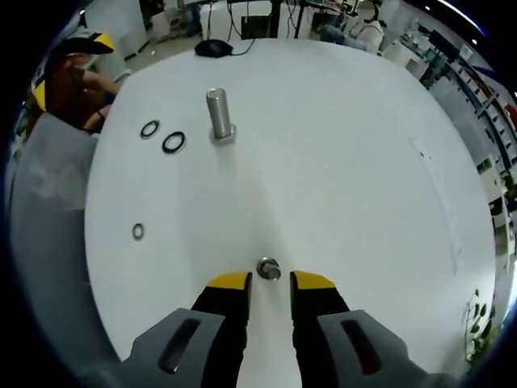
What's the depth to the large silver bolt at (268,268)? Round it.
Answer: The large silver bolt at (268,268) appears at a camera distance of 0.15 meters.
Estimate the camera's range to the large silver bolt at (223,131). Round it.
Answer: The photo places the large silver bolt at (223,131) at a depth of 0.18 meters.
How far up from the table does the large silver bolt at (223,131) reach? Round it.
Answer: The large silver bolt at (223,131) stands 0.07 meters high.
